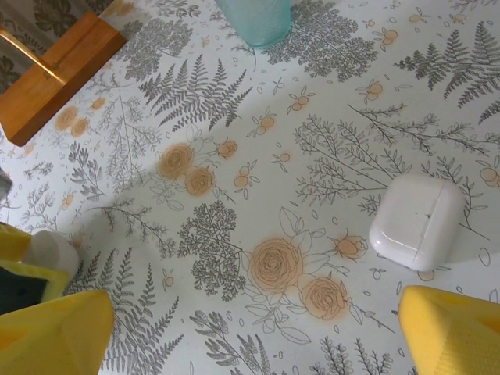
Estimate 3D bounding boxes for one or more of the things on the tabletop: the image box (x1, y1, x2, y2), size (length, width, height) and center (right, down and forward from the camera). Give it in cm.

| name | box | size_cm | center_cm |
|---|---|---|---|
| white earbuds case | [370, 174, 465, 271] | [5.7, 4.3, 2.2] | [10.4, 2.2, 19.0] |

